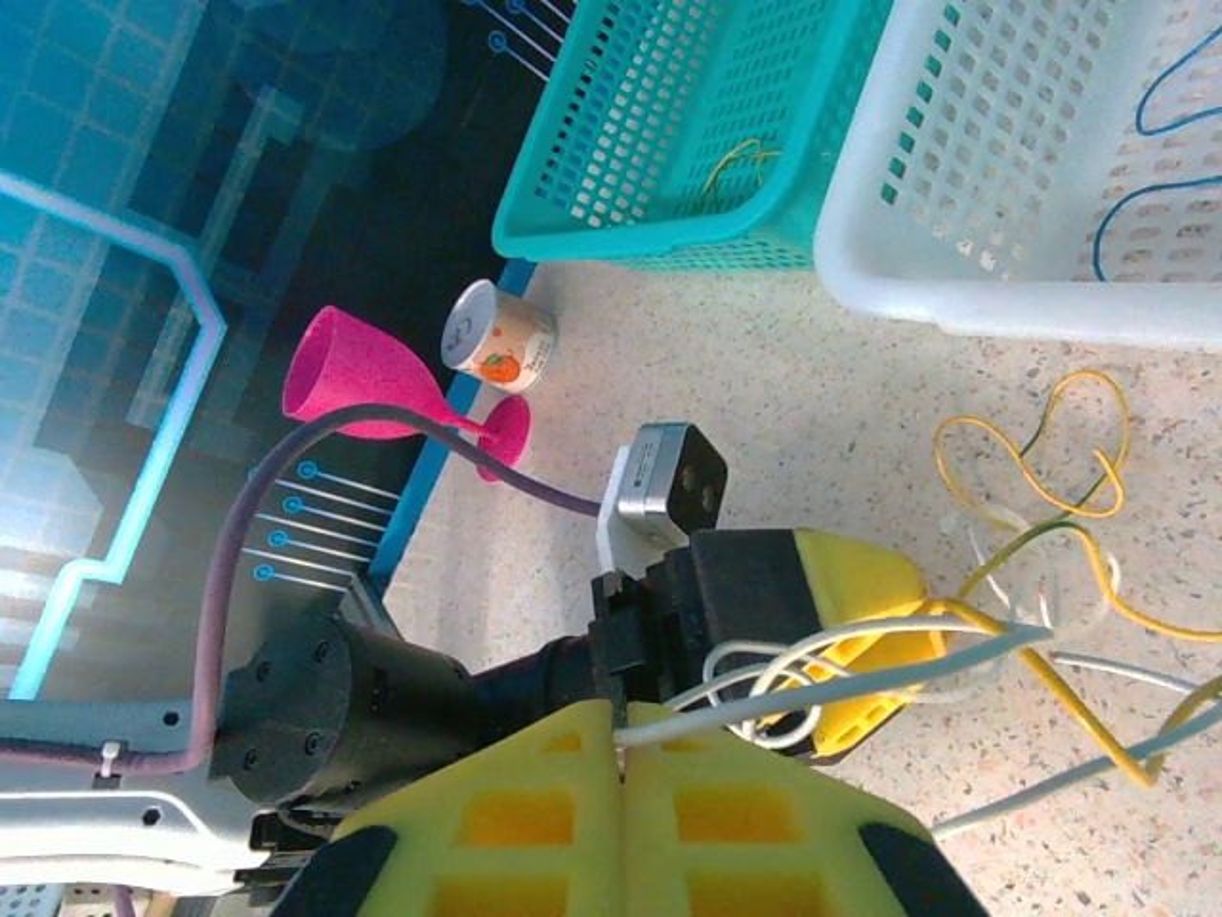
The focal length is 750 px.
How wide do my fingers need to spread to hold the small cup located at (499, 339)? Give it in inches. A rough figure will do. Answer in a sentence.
The real width of the small cup located at (499, 339) is roughly 3 in.
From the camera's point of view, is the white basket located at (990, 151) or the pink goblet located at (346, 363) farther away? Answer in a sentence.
Between the pink goblet located at (346, 363) and the white basket located at (990, 151), the one lying at greater depth is the pink goblet.
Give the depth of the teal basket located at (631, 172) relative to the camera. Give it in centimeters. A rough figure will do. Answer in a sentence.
The distance between the lens and the teal basket located at (631, 172) is 53 cm.
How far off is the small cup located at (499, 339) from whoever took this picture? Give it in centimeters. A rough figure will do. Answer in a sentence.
The z-distance from the camera to the small cup located at (499, 339) is 57 cm.
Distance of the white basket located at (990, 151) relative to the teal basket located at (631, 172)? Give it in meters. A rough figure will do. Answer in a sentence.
Measured in 3D, the distance from the teal basket located at (631, 172) to the white basket located at (990, 151) is 0.29 m.
